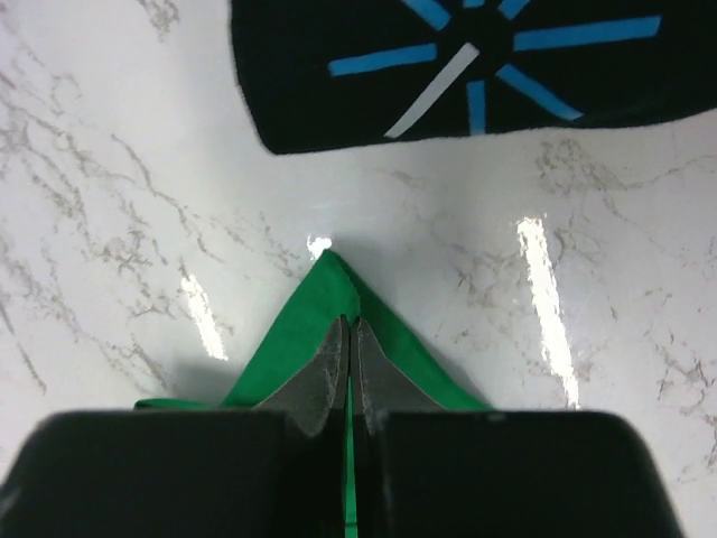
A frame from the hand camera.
Depth-wise, the green cloth near 333,278 exceeds the point at 483,144 by 23 millimeters.
Weighing the point at 156,331 against the point at 555,234 for camera distance, the nearer is the point at 555,234.
Comparing the point at 340,377 and the point at 91,399, the more distant object is the point at 91,399.
The camera's distance to the point at 394,237 comes out to 166 millimeters.
The segment joining the point at 394,237 and the green cloth near 333,278 has a length of 29 millimeters.
